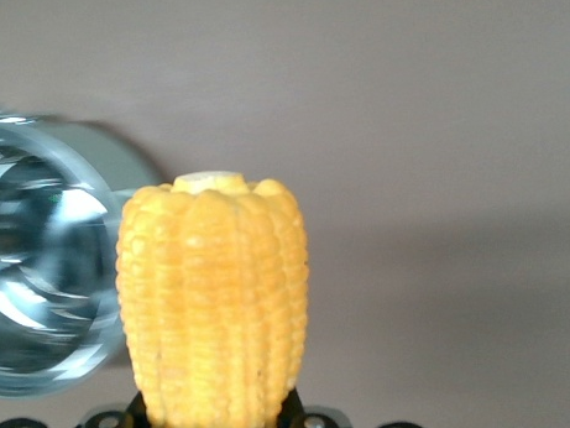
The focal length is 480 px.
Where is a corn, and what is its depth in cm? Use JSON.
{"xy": [212, 246], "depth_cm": 11.1}
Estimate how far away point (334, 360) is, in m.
0.501
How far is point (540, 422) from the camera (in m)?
0.474
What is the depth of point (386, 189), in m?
0.470
